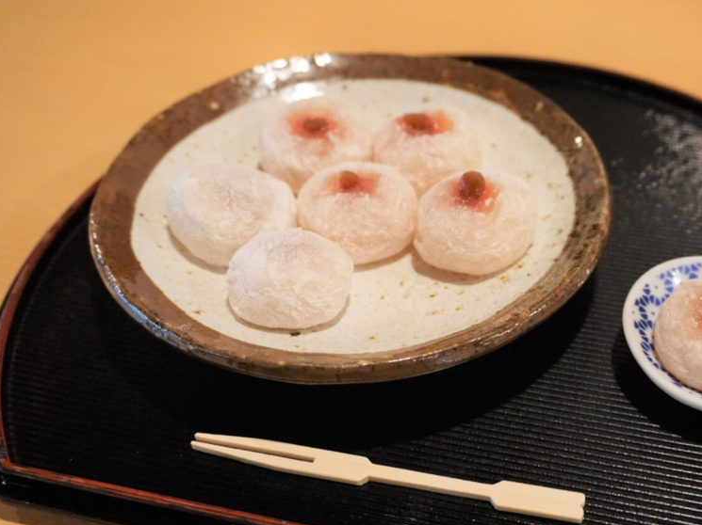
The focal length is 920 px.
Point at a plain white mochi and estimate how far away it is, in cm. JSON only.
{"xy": [225, 209], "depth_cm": 36.2}
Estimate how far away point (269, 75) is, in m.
0.44
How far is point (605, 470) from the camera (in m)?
0.32
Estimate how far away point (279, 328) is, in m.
0.34
